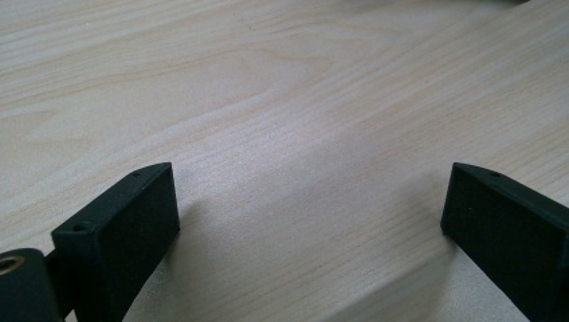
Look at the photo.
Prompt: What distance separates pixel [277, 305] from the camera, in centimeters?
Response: 10.1

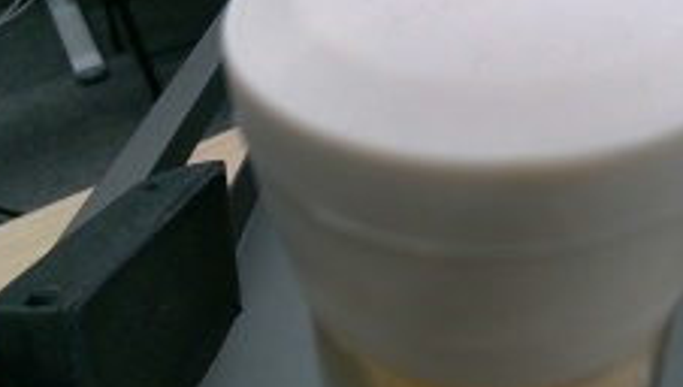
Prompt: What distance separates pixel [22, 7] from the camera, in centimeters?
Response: 227.2

